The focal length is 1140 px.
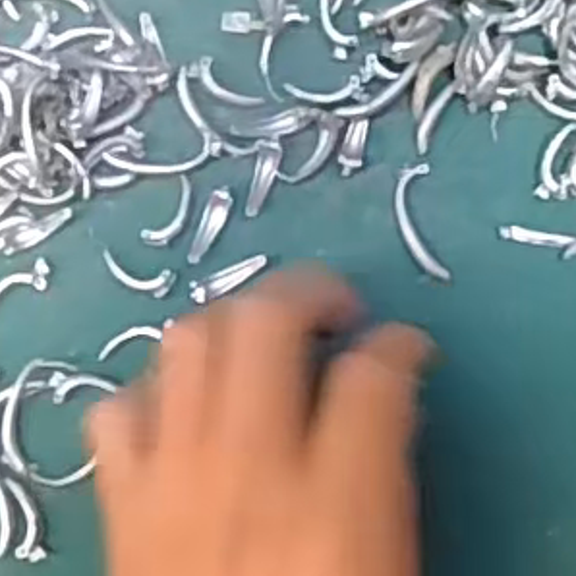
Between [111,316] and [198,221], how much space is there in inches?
1.26

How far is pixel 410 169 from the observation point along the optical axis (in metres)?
0.286

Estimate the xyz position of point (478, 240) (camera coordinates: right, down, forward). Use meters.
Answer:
(0.048, -0.012, 0.285)

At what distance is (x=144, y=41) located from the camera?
0.942 ft

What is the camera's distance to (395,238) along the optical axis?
11.30 inches

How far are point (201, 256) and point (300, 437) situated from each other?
0.068 m

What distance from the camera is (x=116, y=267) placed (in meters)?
0.286

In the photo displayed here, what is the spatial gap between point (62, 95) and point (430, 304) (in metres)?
0.106

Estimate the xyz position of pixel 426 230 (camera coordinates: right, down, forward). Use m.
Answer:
(0.035, -0.014, 0.286)

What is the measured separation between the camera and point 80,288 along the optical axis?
287mm

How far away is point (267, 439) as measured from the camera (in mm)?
233

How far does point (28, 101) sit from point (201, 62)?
0.045m

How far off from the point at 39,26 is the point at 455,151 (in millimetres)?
112

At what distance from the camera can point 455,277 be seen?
28.6 centimetres

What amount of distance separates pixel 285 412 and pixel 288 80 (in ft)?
0.309

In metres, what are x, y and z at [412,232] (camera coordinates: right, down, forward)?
(0.031, -0.014, 0.285)

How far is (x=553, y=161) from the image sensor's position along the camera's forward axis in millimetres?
283

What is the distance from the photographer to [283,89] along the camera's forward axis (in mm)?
288
